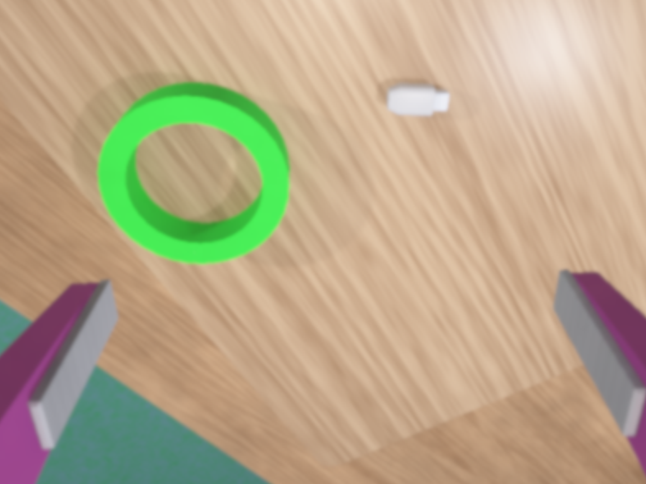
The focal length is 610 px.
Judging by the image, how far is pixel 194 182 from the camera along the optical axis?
1.196 feet

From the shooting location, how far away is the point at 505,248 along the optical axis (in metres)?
0.397

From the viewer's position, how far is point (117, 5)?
30.7 cm

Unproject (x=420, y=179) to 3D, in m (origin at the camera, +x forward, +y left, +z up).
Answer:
(0.368, -0.060, 0.039)

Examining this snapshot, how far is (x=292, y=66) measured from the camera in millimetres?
327

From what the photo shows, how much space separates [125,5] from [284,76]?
9.0 centimetres

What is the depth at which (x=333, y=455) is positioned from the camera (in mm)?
501

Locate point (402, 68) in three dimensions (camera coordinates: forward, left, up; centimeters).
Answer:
(32.9, -4.4, 9.7)

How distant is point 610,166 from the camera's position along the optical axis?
366 millimetres

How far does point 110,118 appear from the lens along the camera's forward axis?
341 millimetres

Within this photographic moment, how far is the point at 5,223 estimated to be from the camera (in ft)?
1.238

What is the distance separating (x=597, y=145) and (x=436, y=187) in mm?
99

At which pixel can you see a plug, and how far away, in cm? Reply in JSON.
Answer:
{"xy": [417, 99], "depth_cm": 32.7}

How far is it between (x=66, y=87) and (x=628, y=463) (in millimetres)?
516
